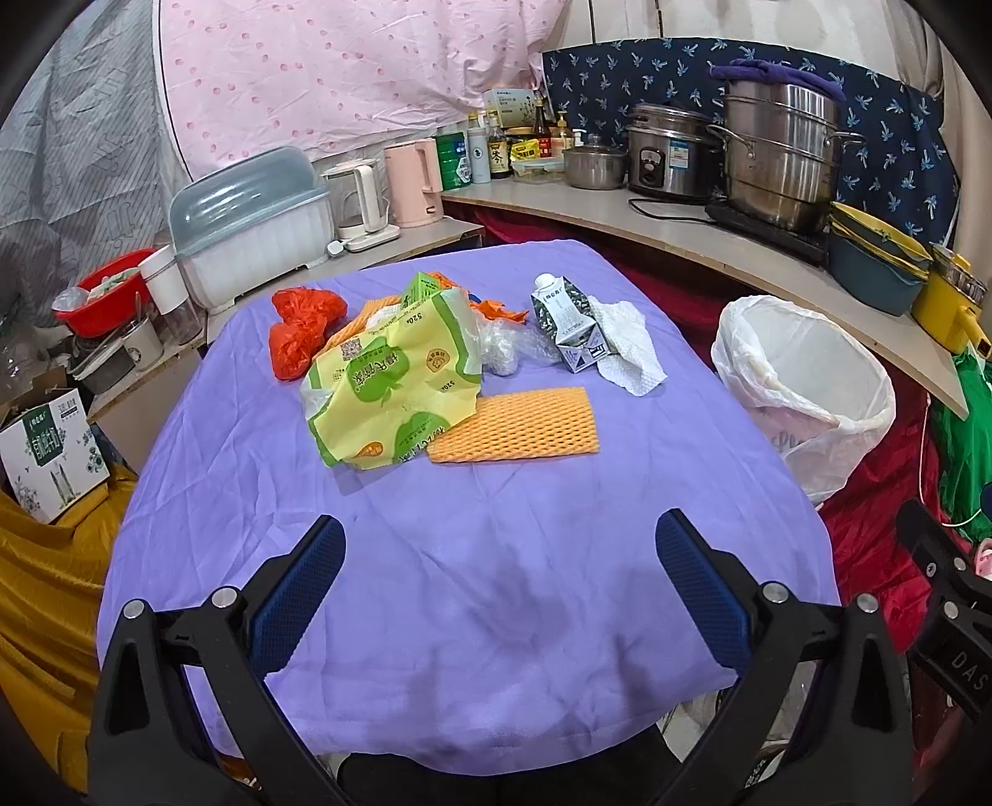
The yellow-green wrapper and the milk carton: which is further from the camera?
I'd go with the milk carton.
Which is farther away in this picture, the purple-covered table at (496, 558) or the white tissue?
That would be the white tissue.
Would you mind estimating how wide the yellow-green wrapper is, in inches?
5.9 inches
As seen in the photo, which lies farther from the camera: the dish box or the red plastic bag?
That's the dish box.
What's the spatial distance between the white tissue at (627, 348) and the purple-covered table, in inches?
That's roughly 9.6 inches.
